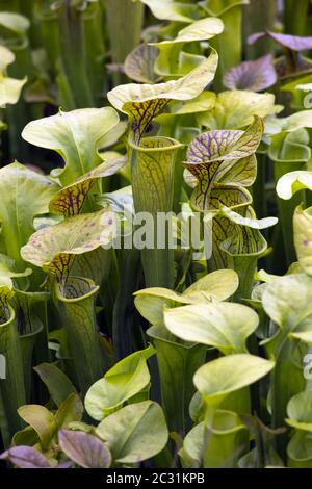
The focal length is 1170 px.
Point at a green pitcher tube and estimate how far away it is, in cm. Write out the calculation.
Position in the image: (155, 203)
Opposite edges: (152, 137), (159, 286)
Apparent size = sqrt((159 - 152)**2 + (286 - 137)**2) = 149 px
Actual size ~ 18.8 cm
Depth = focal length * actual size / apparent size = 1170 * 18.8 / 149 = 147.6 cm
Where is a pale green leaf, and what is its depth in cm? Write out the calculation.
Position in the image: (74, 138)
Opposite edges: (28, 142), (117, 124)
Apparent size = sqrt((117 - 28)**2 + (142 - 124)**2) = 91 px
Actual size ~ 12.0 cm
Depth = focal length * actual size / apparent size = 1170 * 12.0 / 91 = 154.3 cm
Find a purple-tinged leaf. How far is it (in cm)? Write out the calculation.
Position in the image: (226, 144)
Opposite edges: (186, 155), (262, 132)
Apparent size = sqrt((262 - 186)**2 + (155 - 132)**2) = 79 px
Actual size ~ 10.2 cm
Depth = focal length * actual size / apparent size = 1170 * 10.2 / 79 = 151.1 cm
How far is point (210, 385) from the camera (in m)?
1.258
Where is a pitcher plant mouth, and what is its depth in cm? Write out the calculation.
Position in the image: (73, 291)
Opposite edges: (56, 291), (99, 286)
Apparent size = sqrt((99 - 56)**2 + (291 - 286)**2) = 43 px
Actual size ~ 5.3 cm
Depth = focal length * actual size / apparent size = 1170 * 5.3 / 43 = 144.2 cm
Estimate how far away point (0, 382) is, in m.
1.501
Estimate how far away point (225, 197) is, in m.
1.480
